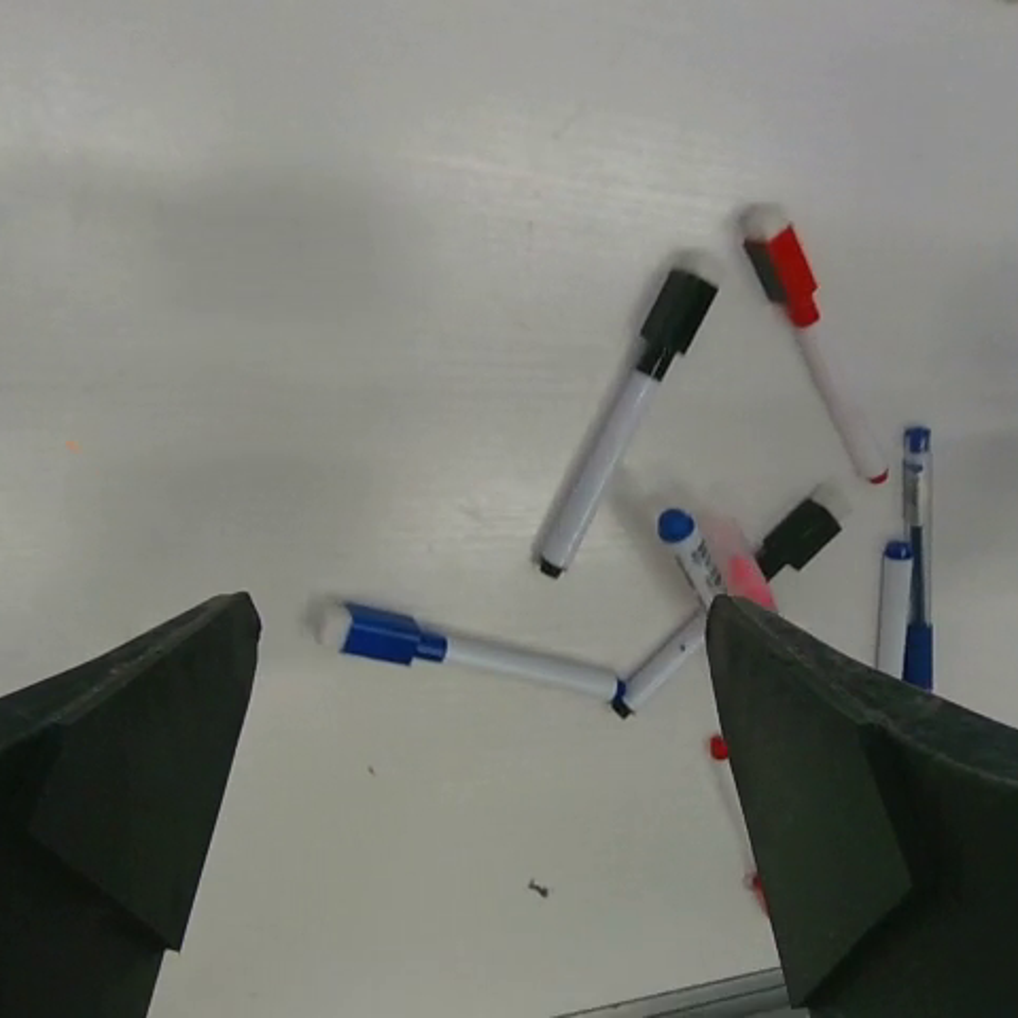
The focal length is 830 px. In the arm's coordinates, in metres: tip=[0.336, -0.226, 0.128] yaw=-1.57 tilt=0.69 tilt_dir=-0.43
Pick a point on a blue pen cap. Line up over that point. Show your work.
Blue pen cap: pixel (382, 635)
Spot straight below the gripper: (376, 483)
Offset right in the picture ≈ -0.001 m
Offset up in the picture ≈ -0.045 m
Picture right, in the arm's axes = (cos(yaw), sin(yaw)) = (cos(-1.57), sin(-1.57)) = (0.001, -1.000)
Picture up, in the arm's axes = (-sin(yaw), cos(yaw)) = (1.000, 0.001)
Move = offset right × picture right + offset up × picture up = -0.001 × (0.001, -1.000) + (-0.045) × (1.000, 0.001) = (-0.045, 0.001) m
New position = tip + move = (0.336, -0.226) + (-0.045, 0.001) = (0.291, -0.225) m
Distance to move = √((-0.045)² + 0.001²) = 0.045 m
Lined up to begin with (within 0.02 m)? 0.045 ≥ 0.02, so no
